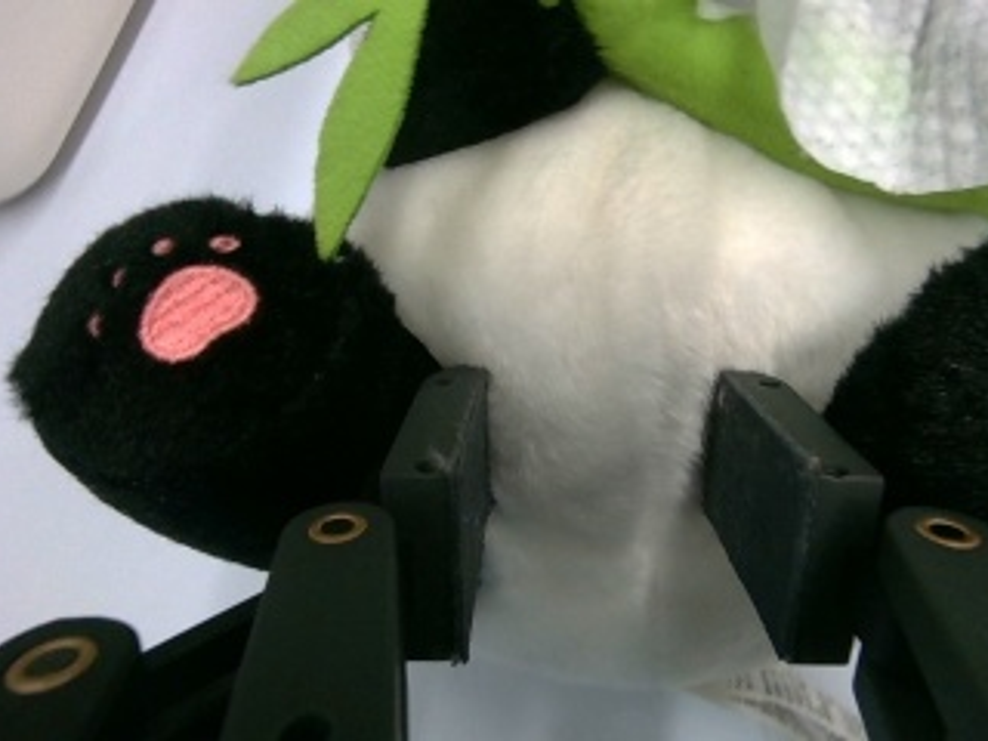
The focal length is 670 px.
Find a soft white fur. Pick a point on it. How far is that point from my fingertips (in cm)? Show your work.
Where the fingertips would meet: pixel (597, 414), depth ≈ 11.4 cm
Soft white fur: pixel (609, 257), depth ≈ 10.3 cm
Ahead = object depth − fingertip depth = 10.3 − 11.4 = -1.1 cm
Right of the fingertips ≈ 0.1 cm
Down from the fingertips ≈ -2.5 cm
Straight-line distance = √(ahead² + right² + down²) = √((-1.1)² + 0.1² + (-2.5)²) = 2.7 cm
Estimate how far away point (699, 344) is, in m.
0.099
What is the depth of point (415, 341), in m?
0.109
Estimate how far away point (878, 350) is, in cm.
9.4
